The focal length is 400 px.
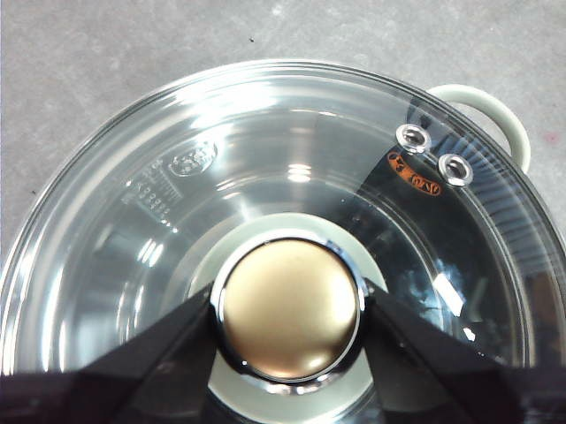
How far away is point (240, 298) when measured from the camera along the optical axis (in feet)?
0.35

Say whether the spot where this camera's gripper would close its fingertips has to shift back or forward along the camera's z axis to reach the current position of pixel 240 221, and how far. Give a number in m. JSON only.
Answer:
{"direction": "forward", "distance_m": 0.043}

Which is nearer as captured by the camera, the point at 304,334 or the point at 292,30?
the point at 304,334

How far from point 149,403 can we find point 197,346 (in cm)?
2.5

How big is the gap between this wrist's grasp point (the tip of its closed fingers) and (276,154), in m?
0.07

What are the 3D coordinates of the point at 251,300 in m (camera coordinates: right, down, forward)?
(-0.010, 0.024, 0.107)

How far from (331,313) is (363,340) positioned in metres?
0.02

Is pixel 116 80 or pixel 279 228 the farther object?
pixel 116 80

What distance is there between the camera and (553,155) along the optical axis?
347 millimetres

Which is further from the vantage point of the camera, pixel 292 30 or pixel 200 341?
pixel 292 30

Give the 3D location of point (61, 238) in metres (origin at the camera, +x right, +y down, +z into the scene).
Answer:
(-0.085, 0.010, 0.151)

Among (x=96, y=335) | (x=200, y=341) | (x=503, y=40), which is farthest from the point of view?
(x=503, y=40)

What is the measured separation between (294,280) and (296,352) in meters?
0.02

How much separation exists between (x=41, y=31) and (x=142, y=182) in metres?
0.29

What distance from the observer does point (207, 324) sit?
108 mm

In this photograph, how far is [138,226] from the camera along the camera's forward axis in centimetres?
16.9

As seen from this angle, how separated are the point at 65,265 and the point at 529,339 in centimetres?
18.7

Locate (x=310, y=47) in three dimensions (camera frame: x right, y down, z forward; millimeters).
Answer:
(19, -150, 365)

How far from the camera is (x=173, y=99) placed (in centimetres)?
17.0

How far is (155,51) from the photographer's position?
14.21 inches

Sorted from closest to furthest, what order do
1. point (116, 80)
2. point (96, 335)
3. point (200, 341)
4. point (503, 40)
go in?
1. point (200, 341)
2. point (96, 335)
3. point (116, 80)
4. point (503, 40)

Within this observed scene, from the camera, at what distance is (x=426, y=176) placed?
175 millimetres

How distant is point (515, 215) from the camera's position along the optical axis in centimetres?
17.2

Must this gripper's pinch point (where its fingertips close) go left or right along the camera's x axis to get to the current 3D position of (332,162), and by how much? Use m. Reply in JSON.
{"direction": "right", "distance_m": 0.020}

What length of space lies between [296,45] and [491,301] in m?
0.28

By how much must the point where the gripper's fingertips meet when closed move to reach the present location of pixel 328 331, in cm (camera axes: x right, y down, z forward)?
(1.0, 0.4, -2.7)

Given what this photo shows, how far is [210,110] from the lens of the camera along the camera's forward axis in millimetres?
173
